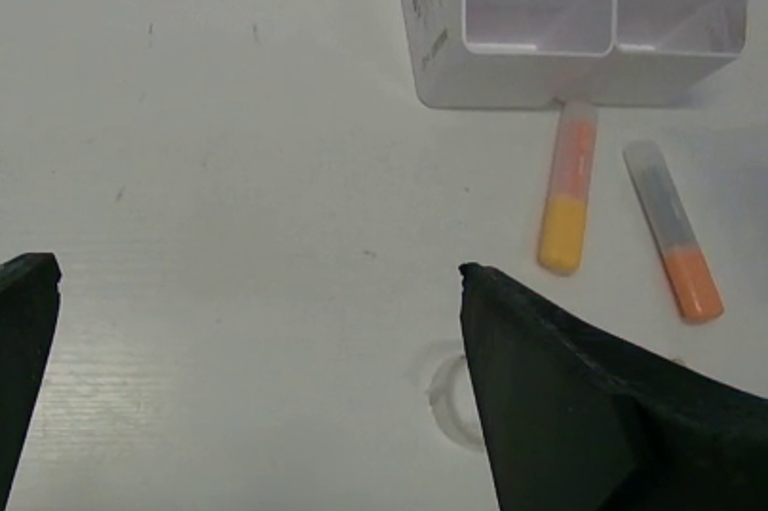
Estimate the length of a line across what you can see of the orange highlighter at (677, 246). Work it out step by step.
Physical span ≈ 11.7 cm
Edge pixels: (636, 143), (706, 320)
Apparent span = √((706 − 636)² + (320 − 143)²) = 190 px
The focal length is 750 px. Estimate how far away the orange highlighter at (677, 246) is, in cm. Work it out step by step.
Depth = focal length × physical span / apparent span = 750 × 11.7 / 190 = 46.2 cm
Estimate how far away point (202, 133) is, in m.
0.429
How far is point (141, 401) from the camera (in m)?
0.373
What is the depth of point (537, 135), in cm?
47.7
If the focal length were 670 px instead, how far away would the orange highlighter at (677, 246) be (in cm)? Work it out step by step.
Depth = focal length × physical span / apparent span = 670 × 11.7 / 190 = 41.3 cm
